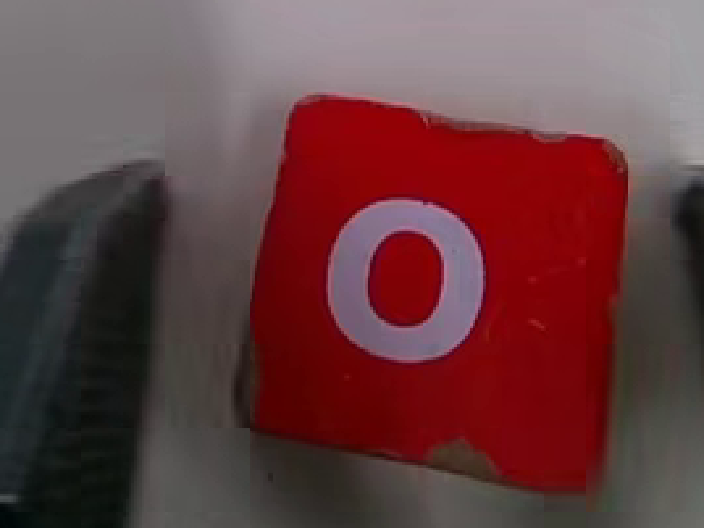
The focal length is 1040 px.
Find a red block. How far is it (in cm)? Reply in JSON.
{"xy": [440, 264], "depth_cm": 9.2}
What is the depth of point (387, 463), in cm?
9.6
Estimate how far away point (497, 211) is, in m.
0.09
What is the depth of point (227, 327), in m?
0.10
